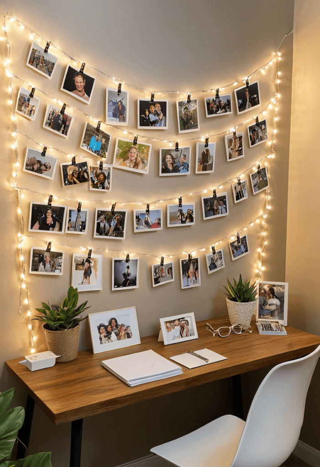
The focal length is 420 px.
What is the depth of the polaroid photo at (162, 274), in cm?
219.9
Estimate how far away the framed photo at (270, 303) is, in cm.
235.0
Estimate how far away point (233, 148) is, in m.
2.346
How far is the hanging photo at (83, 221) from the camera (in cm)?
193.8
